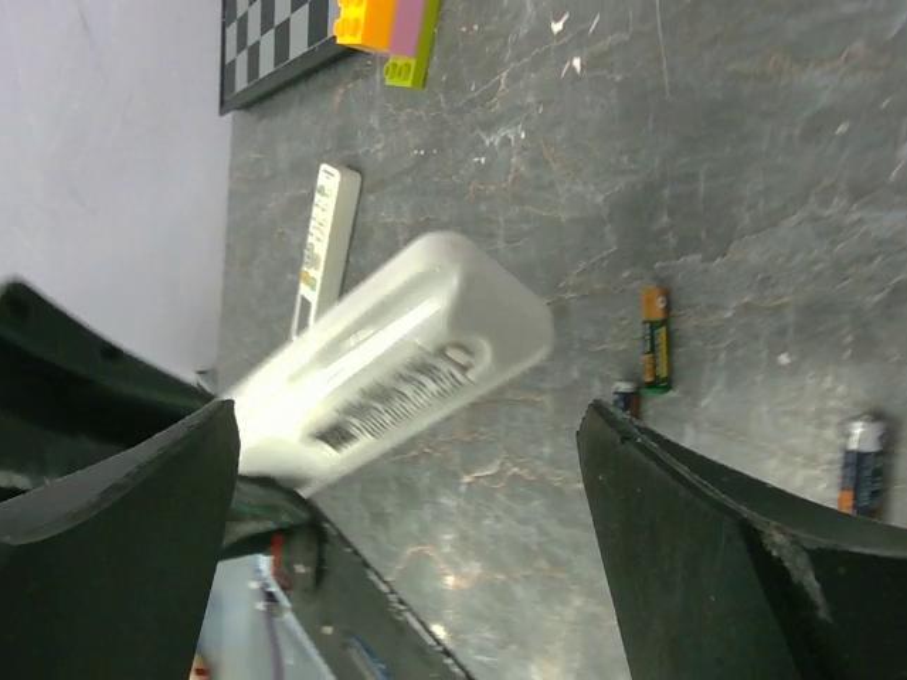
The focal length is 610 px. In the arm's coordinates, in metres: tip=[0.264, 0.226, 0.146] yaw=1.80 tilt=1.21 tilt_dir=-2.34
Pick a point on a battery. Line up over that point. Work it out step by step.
Battery: pixel (658, 378)
Going straight down, the gripper lands at: (712, 390)
Error right in the image ≈ -0.019 m
Error up in the image ≈ 0.005 m
Image right, in the arm's axes = (cos(yaw), sin(yaw)) = (cos(1.80), sin(1.80)) = (-0.227, 0.974)
Image up, in the arm's axes = (-sin(yaw), cos(yaw)) = (-0.974, -0.227)
Move = error right × image right + error up × image up = -0.019 × (-0.227, 0.974) + 0.005 × (-0.974, -0.227) = (-0.001, -0.020) m
New position = tip + move = (0.264, 0.226) + (-0.001, -0.020) = (0.263, 0.206) m
Length of the move = √((-0.001)² + (-0.020)²) = 0.02002 m
Lined up before moving (within 0.02 m)? 0.02002 ≥ 0.02, so no
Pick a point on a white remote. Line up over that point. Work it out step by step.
White remote: pixel (336, 191)
Going straight down, the gripper lands at: (712, 390)
Error right in the image ≈ -0.267 m
Error up in the image ≈ 0.130 m
Image right, in the arm's axes = (cos(yaw), sin(yaw)) = (cos(1.80), sin(1.80)) = (-0.227, 0.974)
Image up, in the arm's axes = (-sin(yaw), cos(yaw)) = (-0.974, -0.227)
Move = error right × image right + error up × image up = -0.267 × (-0.227, 0.974) + 0.130 × (-0.974, -0.227) = (-0.066, -0.290) m
New position = tip + move = (0.264, 0.226) + (-0.066, -0.290) = (0.198, -0.064) m
Length of the move = √((-0.066)² + (-0.290)²) = 0.297 m
Lined up before moving (within 0.02 m)? 0.297 ≥ 0.02, so no
